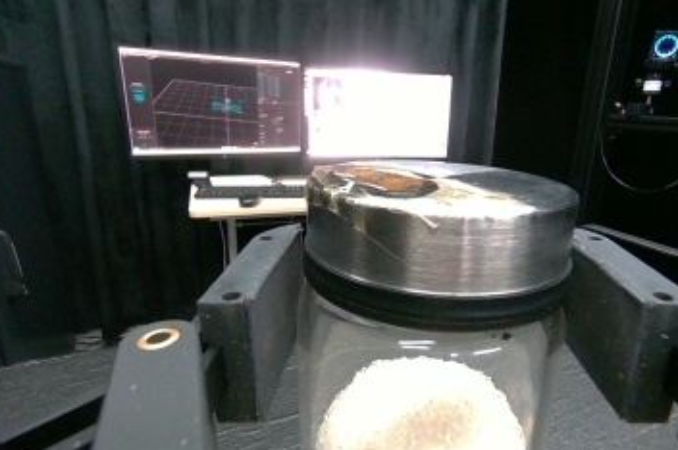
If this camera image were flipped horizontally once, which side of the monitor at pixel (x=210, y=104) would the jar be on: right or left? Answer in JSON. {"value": "left"}
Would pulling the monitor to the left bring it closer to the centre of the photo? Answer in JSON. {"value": "no"}
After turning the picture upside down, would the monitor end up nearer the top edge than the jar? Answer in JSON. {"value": "no"}
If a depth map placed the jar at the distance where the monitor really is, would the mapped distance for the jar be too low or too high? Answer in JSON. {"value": "too high"}
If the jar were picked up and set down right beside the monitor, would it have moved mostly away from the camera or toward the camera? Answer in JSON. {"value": "away from the camera"}
